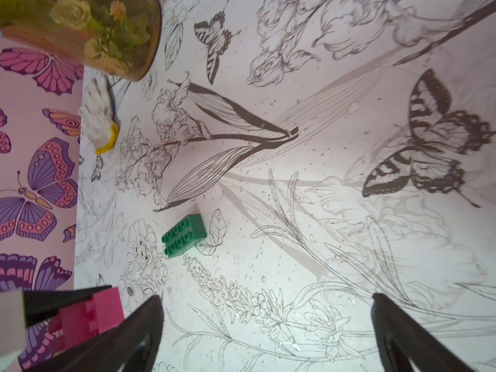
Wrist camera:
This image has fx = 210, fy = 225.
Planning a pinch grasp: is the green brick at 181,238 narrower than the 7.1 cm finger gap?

yes

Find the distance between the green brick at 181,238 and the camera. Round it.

27 cm

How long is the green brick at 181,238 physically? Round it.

7 cm

